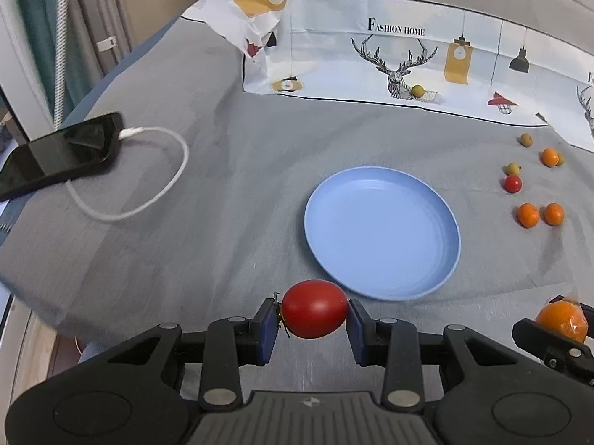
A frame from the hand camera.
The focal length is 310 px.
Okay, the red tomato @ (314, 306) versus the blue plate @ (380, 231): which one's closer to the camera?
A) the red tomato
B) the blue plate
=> A) the red tomato
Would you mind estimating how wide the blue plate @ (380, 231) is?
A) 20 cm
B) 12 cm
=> A) 20 cm
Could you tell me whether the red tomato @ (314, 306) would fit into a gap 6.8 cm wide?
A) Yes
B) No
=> A) Yes
